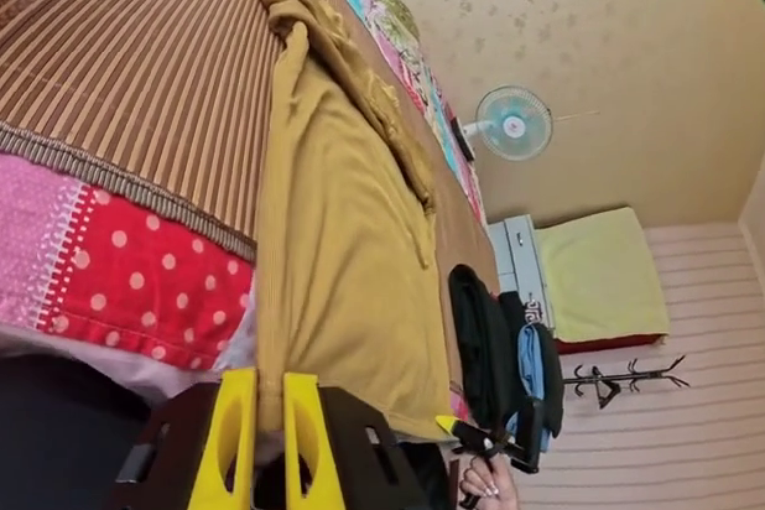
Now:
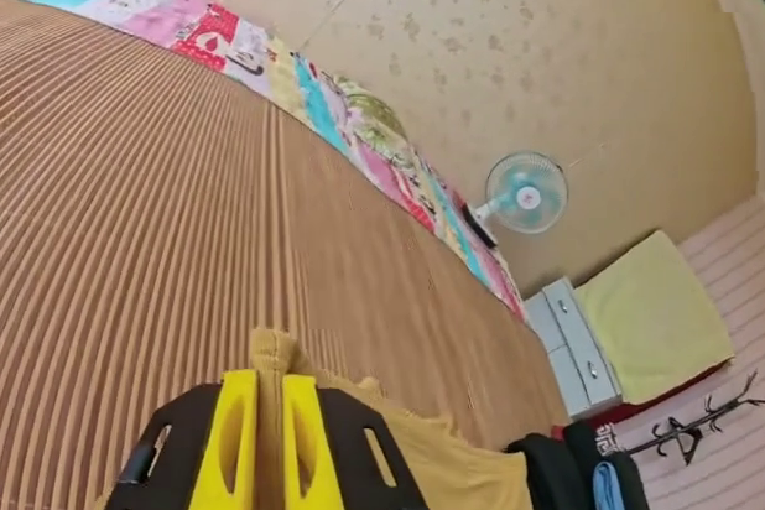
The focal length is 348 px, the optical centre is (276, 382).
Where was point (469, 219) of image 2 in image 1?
[456, 130]
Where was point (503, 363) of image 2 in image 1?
[460, 233]
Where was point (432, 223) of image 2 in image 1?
[423, 110]
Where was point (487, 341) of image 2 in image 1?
[451, 210]
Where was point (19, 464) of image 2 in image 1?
[208, 73]
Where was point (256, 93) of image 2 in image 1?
out of view
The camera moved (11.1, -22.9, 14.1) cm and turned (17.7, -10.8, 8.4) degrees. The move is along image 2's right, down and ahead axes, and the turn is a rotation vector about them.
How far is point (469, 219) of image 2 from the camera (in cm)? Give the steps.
Same point in image 1: (456, 130)
Lens distortion: too large to triangulate
Depth ≈ 150.7 cm
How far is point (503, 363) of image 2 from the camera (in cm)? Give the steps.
Same point in image 1: (460, 233)
Lens distortion: too large to triangulate
Depth ≈ 84.7 cm
